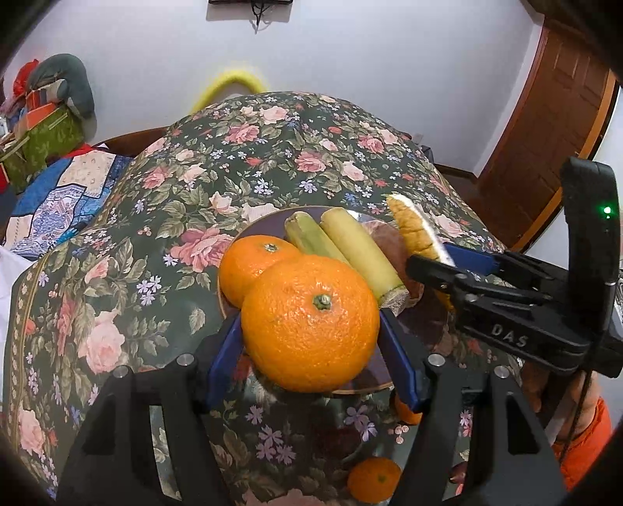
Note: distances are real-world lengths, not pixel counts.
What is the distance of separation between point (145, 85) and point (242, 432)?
4.831 ft

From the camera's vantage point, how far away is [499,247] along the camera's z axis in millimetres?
298

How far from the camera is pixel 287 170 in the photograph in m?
0.32

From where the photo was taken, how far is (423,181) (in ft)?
1.27

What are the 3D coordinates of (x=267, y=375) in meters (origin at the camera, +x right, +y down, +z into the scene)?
(-0.019, 0.053, 0.091)

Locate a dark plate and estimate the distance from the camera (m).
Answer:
[257, 228], 0.216 m

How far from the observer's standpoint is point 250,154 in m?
0.32

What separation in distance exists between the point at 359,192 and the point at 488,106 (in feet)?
6.59

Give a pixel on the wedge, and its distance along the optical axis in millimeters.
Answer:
(416, 230), 165 millimeters

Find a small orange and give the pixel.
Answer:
[373,485]

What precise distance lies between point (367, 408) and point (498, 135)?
93.57 inches

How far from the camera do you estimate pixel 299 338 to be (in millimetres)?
85

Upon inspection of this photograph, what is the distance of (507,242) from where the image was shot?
1.43m

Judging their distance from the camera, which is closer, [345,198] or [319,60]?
[345,198]

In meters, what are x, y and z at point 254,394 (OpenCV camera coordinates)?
(-0.037, 0.092, 0.132)

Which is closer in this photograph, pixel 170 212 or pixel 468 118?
pixel 170 212

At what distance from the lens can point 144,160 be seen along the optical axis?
35.9 cm

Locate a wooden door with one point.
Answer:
(544, 117)

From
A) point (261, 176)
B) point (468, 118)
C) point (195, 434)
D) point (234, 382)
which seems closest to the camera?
point (195, 434)

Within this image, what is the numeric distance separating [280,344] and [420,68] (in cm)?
167.8

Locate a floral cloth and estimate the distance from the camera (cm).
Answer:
(272, 156), 32.9 cm

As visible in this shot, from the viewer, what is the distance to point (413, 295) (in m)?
0.19
